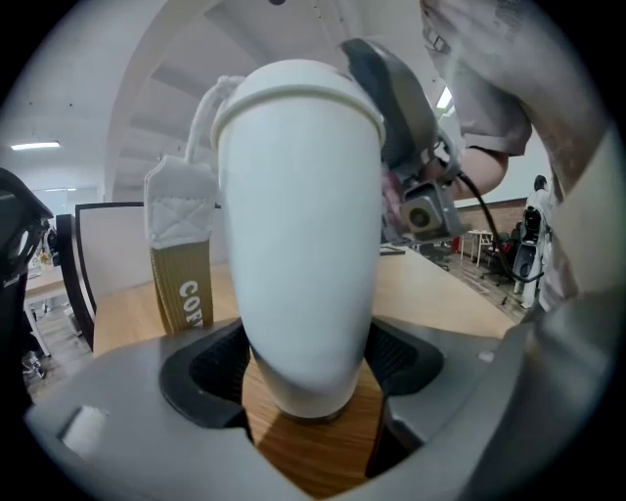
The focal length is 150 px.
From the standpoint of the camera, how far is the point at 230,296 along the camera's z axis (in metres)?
0.279

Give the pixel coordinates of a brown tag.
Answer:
(181, 274)

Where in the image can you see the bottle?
(298, 244)

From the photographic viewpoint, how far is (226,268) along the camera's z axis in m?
0.484

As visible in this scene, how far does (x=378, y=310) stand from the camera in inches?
7.99
